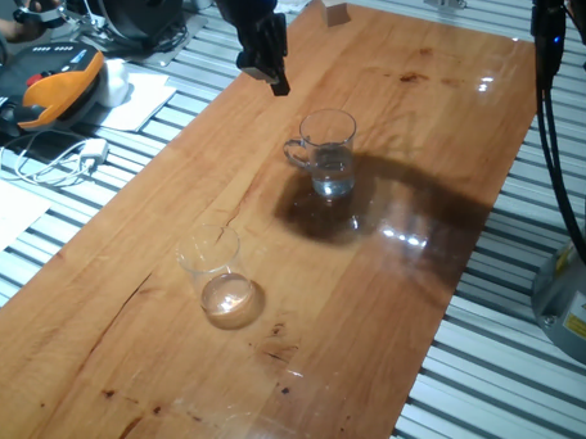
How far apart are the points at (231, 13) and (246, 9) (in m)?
0.02
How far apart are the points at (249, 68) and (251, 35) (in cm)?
4.1
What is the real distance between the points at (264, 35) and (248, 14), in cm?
3.9
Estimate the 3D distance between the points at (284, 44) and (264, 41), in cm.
6.1
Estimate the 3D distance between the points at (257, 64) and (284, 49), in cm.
8.3
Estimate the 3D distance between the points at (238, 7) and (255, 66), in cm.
7.3
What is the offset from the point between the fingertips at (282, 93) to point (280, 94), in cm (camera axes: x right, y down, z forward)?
0.1, 0.6, -2.0
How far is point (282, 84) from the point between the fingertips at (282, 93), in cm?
2.6
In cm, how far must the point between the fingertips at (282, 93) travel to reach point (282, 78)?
3.0
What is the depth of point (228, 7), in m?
0.72
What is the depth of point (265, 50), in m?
0.78
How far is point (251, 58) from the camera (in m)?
0.74
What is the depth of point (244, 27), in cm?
73.6
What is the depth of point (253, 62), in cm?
74.4
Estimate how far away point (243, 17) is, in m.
0.73
